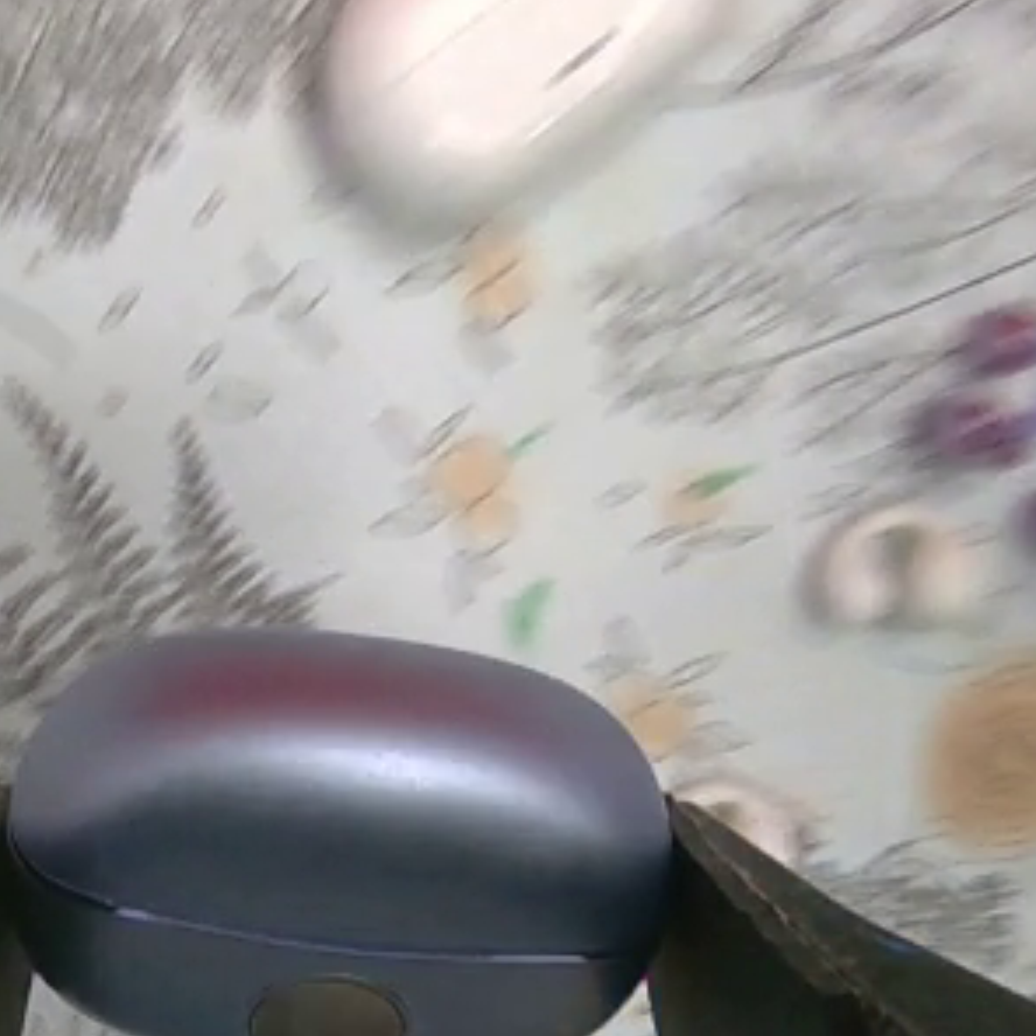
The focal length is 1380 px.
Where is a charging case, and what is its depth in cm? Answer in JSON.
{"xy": [306, 852], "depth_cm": 11.6}
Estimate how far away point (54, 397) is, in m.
0.220
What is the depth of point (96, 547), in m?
0.227
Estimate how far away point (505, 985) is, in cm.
12.1
